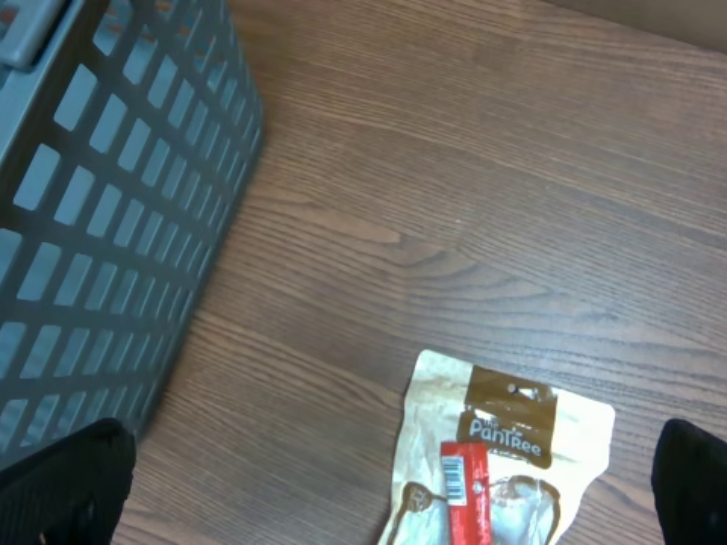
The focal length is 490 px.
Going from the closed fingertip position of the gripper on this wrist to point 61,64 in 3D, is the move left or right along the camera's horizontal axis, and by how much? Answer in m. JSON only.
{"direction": "left", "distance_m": 0.105}

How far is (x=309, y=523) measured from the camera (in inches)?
15.11

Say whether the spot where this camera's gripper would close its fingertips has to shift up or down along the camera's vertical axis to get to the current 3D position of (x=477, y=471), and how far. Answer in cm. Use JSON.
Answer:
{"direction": "down", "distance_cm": 10.8}

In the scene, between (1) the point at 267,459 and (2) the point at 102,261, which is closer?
(2) the point at 102,261

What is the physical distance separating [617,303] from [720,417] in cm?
11.3

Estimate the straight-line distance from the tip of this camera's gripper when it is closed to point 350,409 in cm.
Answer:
31.1

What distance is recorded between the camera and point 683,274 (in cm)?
38.4

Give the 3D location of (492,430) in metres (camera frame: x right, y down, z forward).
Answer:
(0.096, 0.117, 0.358)

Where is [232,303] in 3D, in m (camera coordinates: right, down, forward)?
(-0.111, 0.026, 0.424)

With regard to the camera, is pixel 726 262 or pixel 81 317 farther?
pixel 726 262

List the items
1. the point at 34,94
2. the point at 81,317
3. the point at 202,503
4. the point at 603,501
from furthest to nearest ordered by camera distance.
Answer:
the point at 202,503 > the point at 603,501 > the point at 81,317 > the point at 34,94

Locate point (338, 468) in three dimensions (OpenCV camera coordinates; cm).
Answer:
(-1.9, 15.5, 38.9)

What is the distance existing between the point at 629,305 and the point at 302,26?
0.384 metres

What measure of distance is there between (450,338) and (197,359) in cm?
21.2

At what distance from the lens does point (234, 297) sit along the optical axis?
425 millimetres

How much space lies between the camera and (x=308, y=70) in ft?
1.501

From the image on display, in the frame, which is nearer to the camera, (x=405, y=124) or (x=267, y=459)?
(x=267, y=459)

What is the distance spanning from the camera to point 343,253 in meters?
0.421

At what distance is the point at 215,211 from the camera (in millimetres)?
383

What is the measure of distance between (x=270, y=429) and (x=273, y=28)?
0.366 metres

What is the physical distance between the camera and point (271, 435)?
0.400 m

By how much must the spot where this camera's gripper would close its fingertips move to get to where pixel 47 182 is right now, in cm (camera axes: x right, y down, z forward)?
(-12.9, -7.0, 10.5)

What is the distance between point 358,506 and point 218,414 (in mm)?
135

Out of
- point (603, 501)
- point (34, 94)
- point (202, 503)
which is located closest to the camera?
point (34, 94)

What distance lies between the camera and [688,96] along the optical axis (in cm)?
41.1

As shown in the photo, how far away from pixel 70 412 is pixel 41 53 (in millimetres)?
201

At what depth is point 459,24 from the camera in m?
0.449
